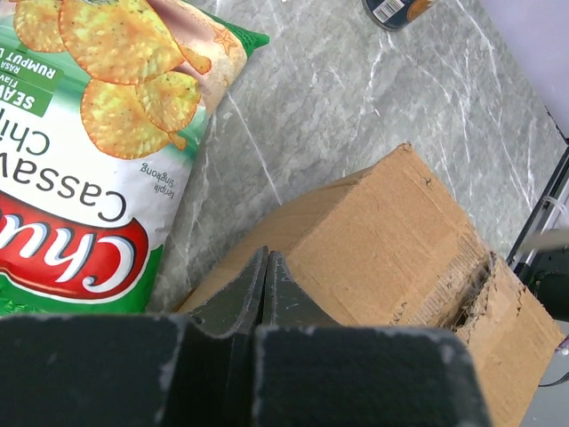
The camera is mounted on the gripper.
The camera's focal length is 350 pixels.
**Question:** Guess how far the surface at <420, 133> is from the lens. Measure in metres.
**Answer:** 0.420

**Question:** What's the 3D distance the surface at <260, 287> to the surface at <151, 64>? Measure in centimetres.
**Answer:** 18.1

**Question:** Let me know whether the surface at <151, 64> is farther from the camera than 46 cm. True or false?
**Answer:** False

